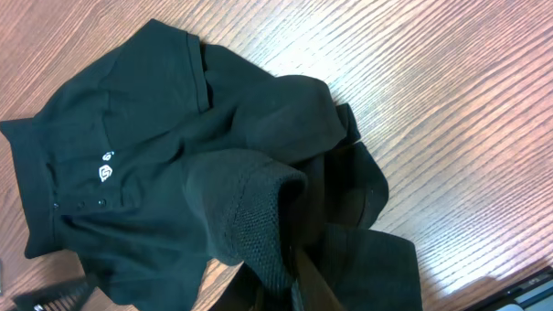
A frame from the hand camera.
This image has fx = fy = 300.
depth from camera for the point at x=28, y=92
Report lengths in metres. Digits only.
0.450
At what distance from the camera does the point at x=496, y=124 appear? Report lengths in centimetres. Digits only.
31.0
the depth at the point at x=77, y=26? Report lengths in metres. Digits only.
0.420
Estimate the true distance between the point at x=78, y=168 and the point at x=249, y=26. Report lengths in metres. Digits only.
0.308
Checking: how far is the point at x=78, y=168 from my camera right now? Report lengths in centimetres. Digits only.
41.6
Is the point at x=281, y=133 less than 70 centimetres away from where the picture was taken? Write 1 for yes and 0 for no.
1
